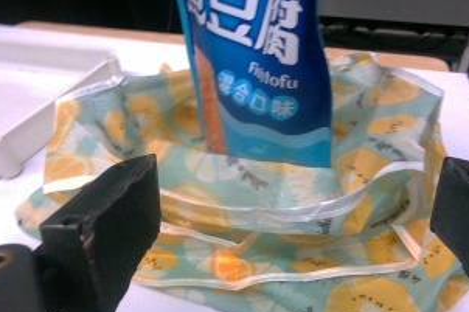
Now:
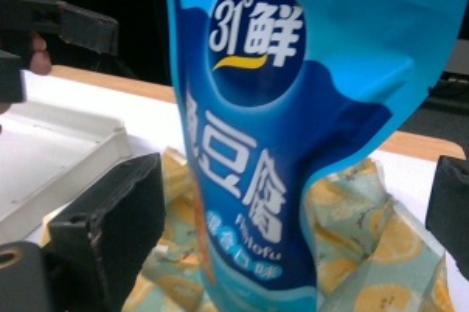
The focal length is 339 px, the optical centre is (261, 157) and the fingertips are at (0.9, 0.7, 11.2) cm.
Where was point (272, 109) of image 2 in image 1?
out of view
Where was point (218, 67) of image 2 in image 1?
out of view
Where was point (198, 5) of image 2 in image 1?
out of view
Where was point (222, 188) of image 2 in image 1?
[233, 41]
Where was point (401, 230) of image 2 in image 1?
[401, 85]
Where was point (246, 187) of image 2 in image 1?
[257, 33]
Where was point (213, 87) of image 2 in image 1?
out of view
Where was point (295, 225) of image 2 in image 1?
[312, 37]
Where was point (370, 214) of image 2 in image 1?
[368, 92]
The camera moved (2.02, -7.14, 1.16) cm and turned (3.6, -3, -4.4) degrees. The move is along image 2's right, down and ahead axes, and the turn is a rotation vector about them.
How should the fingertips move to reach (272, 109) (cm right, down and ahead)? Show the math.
Match in image 1: out of view, so can't triangulate
Depth ≈ 15.0 cm
Right of the camera = (x - centre x) * depth / focal length = (272 - 261) * 15.0 / 339 = 0.5 cm
Down from the camera = (y - centre y) * depth / focal length = (109 - 157) * 15.0 / 339 = -2.1 cm
From the fingertips = (right, down, depth) - fingertips = (0.5, -2.1, 15.0) - (0.9, 0.7, 11.2) = (-0.4, -2.8, 3.8) cm
Between the fingers? no
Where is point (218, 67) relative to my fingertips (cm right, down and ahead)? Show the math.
Match in image 1: out of view, so can't triangulate
Depth ≈ 17.3 cm
Right of the camera = (x - centre x) * depth / focal length = (218 - 261) * 17.3 / 339 = -2.2 cm
Down from the camera = (y - centre y) * depth / focal length = (67 - 157) * 17.3 / 339 = -4.6 cm
From the fingertips = (right, down, depth) - fingertips = (-2.2, -4.6, 17.3) - (0.9, 0.7, 11.2) = (-3.1, -5.3, 6.1) cm
Between the fingers? no
